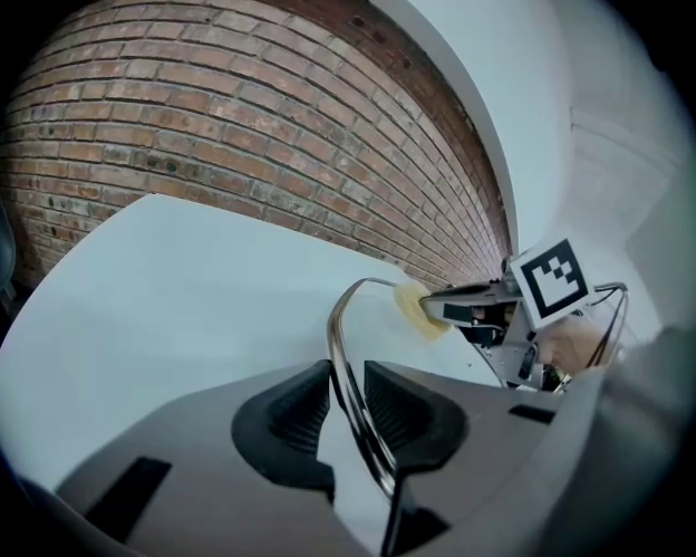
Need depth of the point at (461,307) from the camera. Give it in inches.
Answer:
6.8 in
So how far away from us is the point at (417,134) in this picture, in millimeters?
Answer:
466 mm
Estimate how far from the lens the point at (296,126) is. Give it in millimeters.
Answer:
348 mm
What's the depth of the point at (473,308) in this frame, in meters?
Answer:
0.163 m
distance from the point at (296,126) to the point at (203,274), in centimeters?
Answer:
43.4 cm
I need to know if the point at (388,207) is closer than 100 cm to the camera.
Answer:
yep
